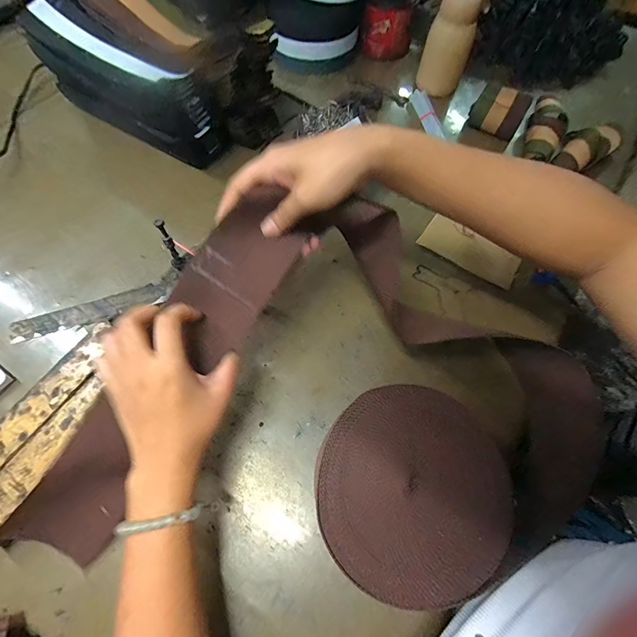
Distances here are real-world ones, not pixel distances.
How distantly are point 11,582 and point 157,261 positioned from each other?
0.350 meters

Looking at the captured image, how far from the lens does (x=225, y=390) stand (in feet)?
0.929

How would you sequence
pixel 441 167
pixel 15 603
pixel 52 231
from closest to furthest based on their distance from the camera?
pixel 441 167 < pixel 15 603 < pixel 52 231

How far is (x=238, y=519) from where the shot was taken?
331mm

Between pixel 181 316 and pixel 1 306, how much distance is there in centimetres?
31.8

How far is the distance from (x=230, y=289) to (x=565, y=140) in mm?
567

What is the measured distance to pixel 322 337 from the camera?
0.418 metres

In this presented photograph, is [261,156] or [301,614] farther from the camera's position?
[301,614]

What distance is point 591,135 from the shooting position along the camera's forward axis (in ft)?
1.697

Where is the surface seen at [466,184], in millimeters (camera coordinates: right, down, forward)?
(113, -102, 260)

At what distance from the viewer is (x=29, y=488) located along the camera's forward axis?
0.983ft

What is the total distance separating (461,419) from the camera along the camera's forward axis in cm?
29.7

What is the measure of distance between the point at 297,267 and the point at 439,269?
0.627 ft

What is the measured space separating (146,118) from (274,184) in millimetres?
338

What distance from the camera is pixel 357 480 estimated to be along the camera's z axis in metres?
0.280

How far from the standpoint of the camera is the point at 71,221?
1.602ft

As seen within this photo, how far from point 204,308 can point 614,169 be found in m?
0.620

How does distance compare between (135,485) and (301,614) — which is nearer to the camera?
(135,485)

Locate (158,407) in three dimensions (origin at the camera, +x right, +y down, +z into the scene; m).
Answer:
(-0.120, 0.067, 0.255)

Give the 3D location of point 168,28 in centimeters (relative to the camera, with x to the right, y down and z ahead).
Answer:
(-21.7, -41.8, 49.0)

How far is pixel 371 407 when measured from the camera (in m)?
0.302

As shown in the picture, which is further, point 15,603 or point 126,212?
point 126,212

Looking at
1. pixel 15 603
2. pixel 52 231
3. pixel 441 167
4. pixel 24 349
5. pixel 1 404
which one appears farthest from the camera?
pixel 52 231
